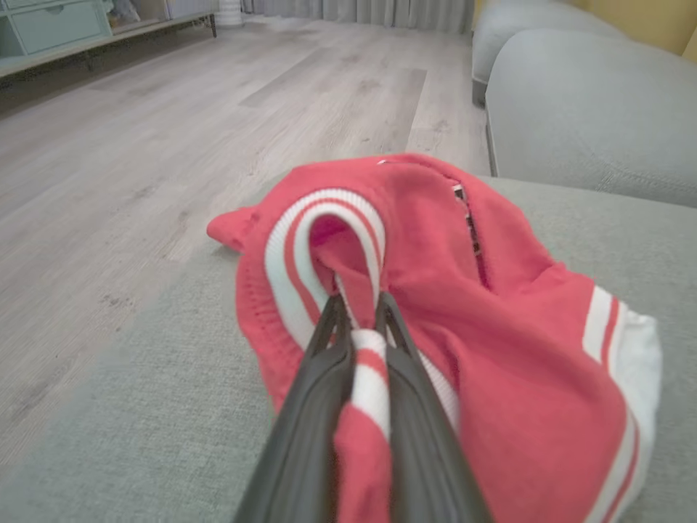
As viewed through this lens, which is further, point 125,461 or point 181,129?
point 181,129

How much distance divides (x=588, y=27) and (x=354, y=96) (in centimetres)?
100.6

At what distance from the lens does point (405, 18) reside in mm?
3119

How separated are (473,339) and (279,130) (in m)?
1.371

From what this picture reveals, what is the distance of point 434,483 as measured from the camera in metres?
0.054

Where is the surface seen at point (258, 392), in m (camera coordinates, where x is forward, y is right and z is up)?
(0.173, -0.044, -0.065)

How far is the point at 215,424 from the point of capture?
16.3 cm

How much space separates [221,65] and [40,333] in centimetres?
181.4

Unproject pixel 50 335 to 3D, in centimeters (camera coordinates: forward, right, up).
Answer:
(65.1, -54.9, -13.6)

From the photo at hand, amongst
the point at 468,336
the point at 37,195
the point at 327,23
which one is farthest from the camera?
the point at 327,23

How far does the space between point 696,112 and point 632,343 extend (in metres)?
0.674

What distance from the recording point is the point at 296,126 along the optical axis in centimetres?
139.4

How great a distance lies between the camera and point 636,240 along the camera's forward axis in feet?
0.843

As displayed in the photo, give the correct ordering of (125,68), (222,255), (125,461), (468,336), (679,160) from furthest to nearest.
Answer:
1. (125,68)
2. (679,160)
3. (222,255)
4. (125,461)
5. (468,336)

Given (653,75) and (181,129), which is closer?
(653,75)

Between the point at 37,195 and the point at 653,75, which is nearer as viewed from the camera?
the point at 653,75

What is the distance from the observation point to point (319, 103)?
159.0 cm

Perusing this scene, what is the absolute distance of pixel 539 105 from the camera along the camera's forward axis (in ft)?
2.353

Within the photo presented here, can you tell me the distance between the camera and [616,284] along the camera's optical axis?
21.6 centimetres

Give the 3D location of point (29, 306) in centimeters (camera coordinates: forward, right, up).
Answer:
(69.8, -63.1, -8.8)

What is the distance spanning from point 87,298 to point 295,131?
35.69 inches

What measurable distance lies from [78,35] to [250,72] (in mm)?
758

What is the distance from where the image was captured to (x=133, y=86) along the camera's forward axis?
1.693 meters
